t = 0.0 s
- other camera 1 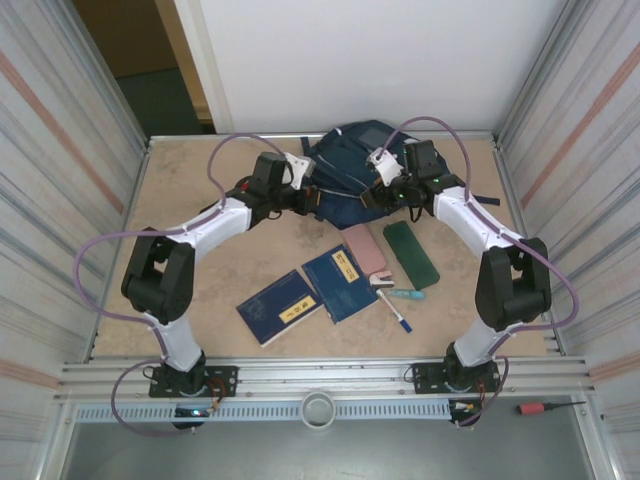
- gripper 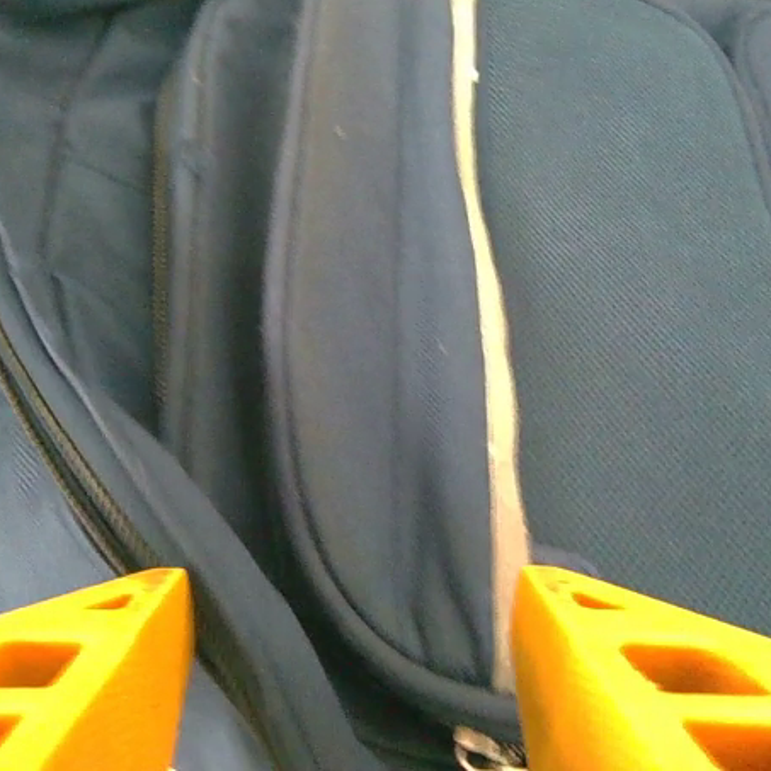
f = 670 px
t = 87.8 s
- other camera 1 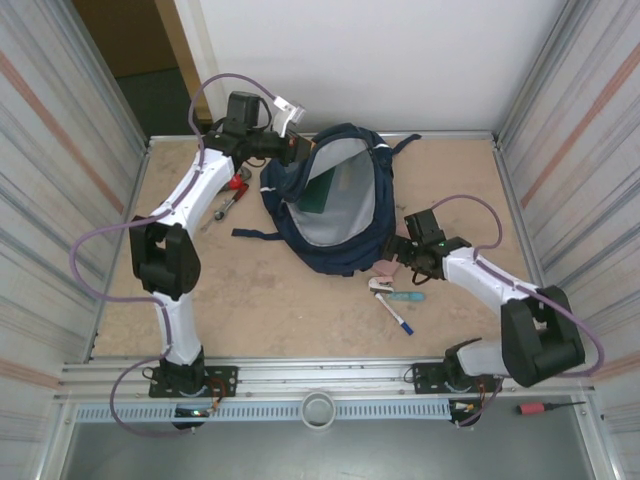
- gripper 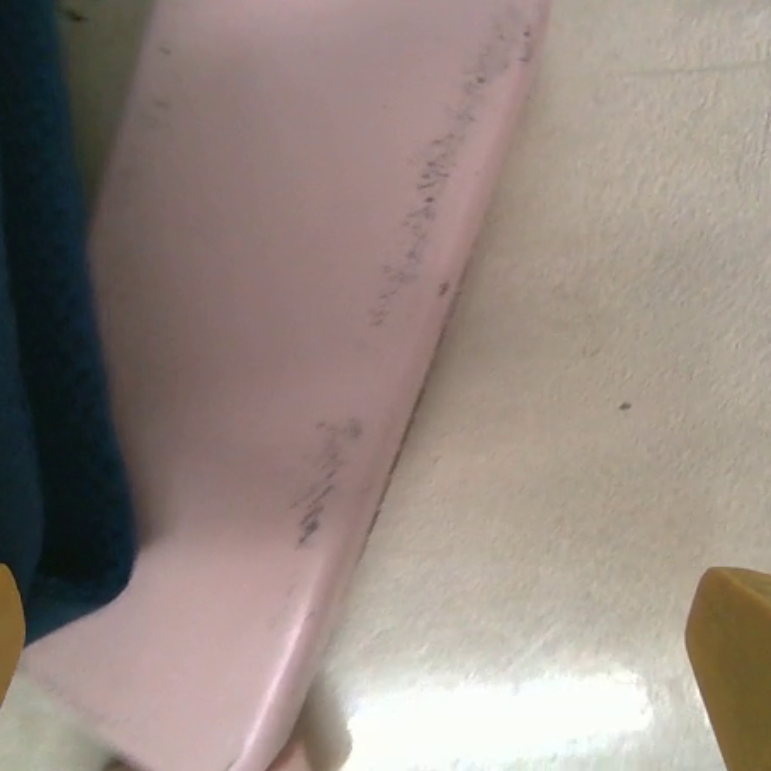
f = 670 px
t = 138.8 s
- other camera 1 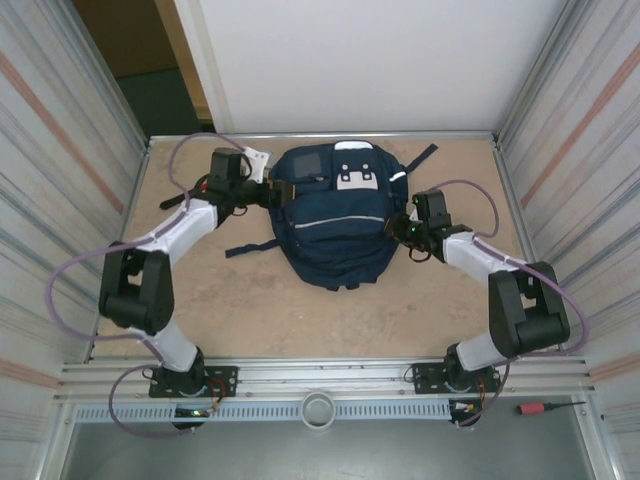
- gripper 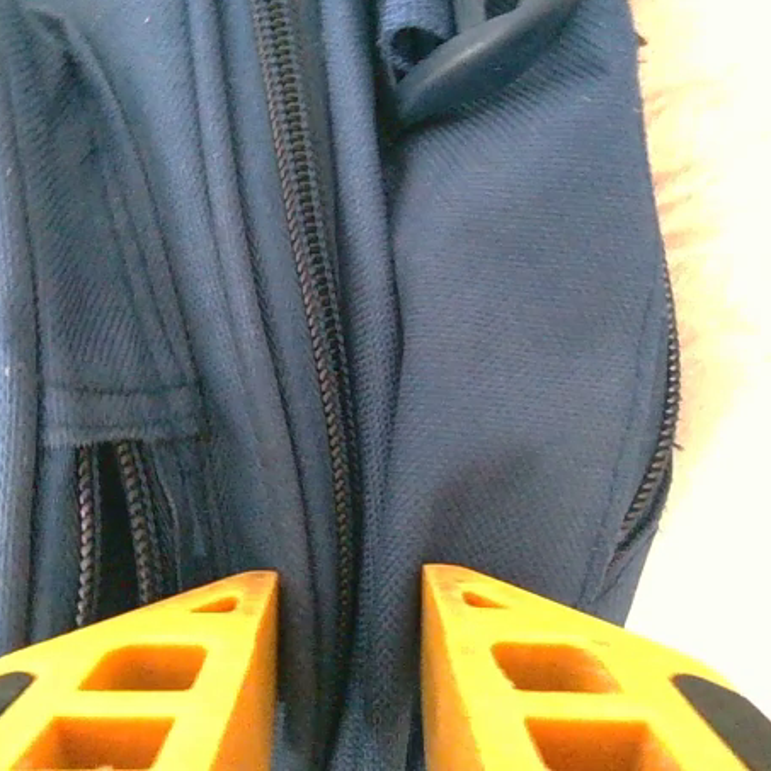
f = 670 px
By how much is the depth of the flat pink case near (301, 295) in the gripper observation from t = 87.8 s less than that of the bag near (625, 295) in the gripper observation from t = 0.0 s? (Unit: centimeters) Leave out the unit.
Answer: 7.5
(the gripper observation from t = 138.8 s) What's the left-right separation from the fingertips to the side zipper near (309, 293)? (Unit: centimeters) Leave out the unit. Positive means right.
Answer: -0.6
